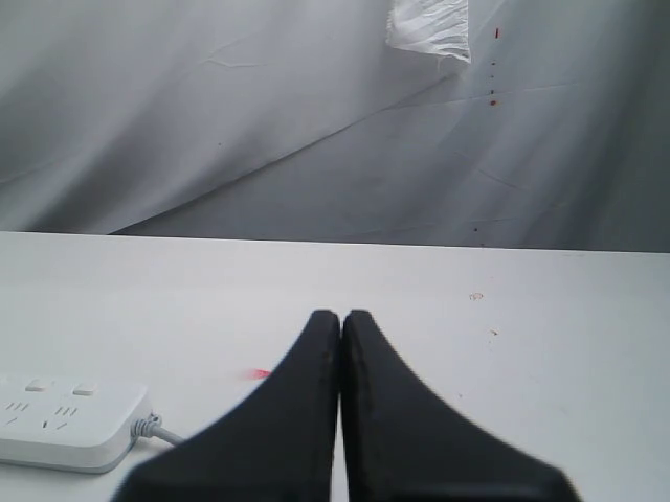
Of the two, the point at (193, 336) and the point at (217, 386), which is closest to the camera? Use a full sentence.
From the camera's viewpoint, the closer of the point at (193, 336) and the point at (217, 386) is the point at (217, 386).
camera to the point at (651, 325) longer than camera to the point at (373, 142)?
no
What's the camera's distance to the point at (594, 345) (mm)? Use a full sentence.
The z-distance from the camera to the point at (594, 345) is 495 millimetres.
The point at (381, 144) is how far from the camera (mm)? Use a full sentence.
Seen from the camera, the point at (381, 144) lies at a depth of 1024 millimetres.
